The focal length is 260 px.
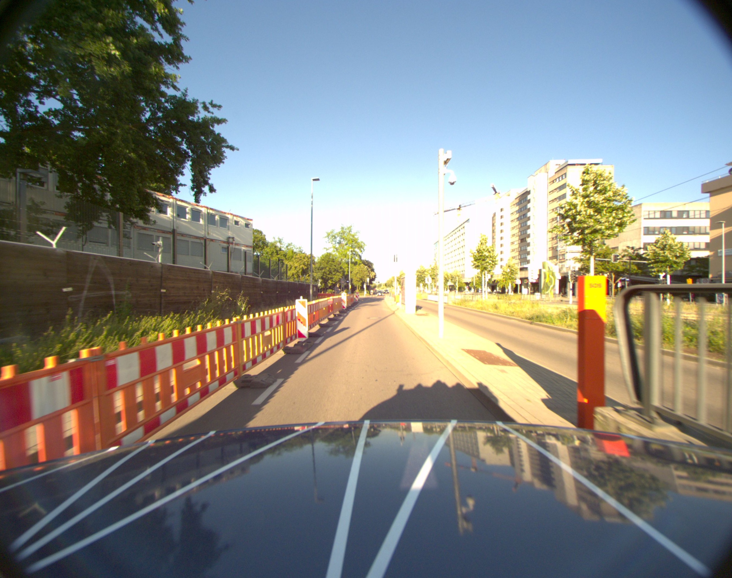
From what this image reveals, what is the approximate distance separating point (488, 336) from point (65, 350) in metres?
10.2

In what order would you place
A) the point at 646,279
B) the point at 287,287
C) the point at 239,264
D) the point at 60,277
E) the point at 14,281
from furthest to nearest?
the point at 646,279 > the point at 239,264 > the point at 287,287 > the point at 60,277 > the point at 14,281

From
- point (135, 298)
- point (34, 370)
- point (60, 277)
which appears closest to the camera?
point (34, 370)

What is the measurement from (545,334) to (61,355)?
12.1 metres

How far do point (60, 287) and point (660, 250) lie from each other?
108 ft

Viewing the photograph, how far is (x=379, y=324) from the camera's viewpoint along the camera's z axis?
11666mm

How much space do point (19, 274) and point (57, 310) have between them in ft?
2.94

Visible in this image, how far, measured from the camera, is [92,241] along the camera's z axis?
1628 centimetres

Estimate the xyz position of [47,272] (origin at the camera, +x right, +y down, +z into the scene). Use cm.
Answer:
(-634, -38, 509)

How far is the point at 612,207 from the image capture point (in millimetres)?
9449

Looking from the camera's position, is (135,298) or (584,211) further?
(584,211)

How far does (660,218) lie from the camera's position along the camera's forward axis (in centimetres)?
5730

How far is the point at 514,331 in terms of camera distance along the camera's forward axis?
9497 millimetres

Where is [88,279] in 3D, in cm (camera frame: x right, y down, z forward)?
(-636, -29, 587)

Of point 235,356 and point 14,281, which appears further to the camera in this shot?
point 14,281

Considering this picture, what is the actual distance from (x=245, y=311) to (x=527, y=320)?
1257cm

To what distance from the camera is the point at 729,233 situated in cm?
3070

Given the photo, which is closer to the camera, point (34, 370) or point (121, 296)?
point (34, 370)

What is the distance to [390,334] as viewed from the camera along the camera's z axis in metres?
9.08

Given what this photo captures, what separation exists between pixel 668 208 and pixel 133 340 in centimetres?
9086

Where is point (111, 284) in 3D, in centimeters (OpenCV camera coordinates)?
(-635, -20, 636)

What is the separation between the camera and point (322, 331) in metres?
10.2

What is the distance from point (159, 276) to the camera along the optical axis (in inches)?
305
